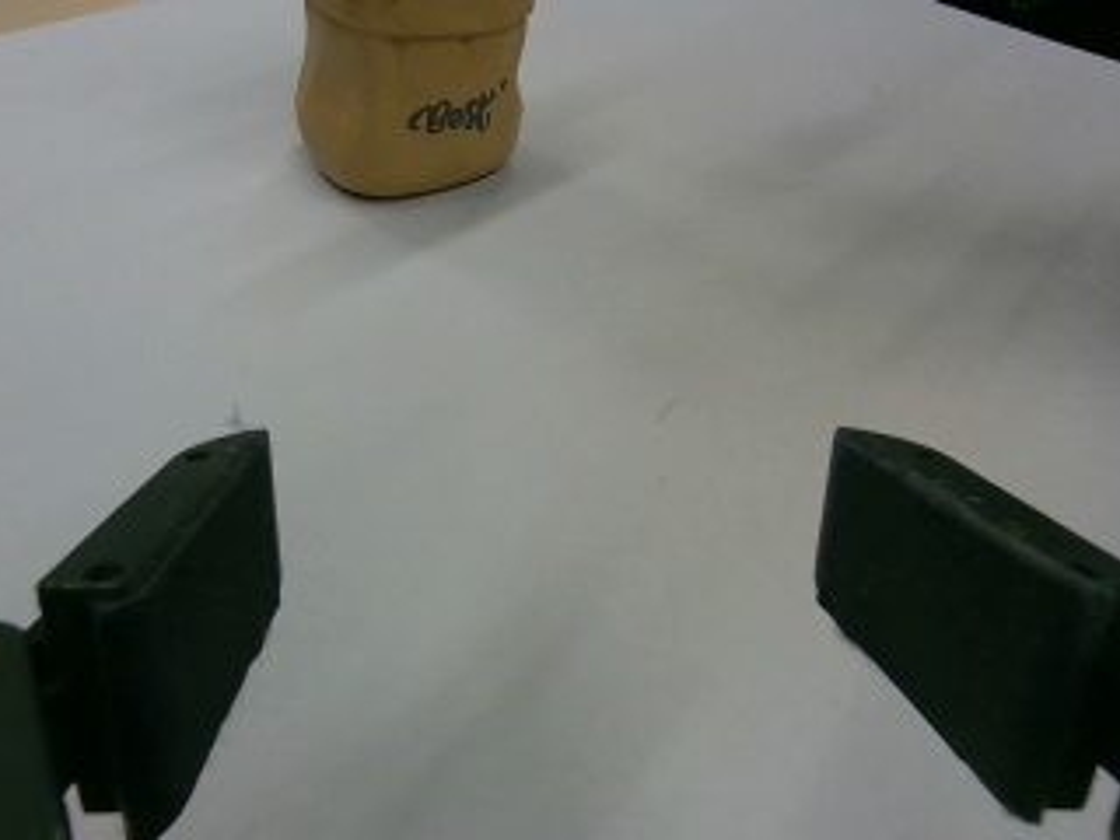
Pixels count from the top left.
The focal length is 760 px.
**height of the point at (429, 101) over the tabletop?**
41 millimeters

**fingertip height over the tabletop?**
70 millimeters

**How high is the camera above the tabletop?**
156 millimeters

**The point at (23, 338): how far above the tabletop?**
0 millimeters

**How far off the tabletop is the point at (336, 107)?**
34 millimeters

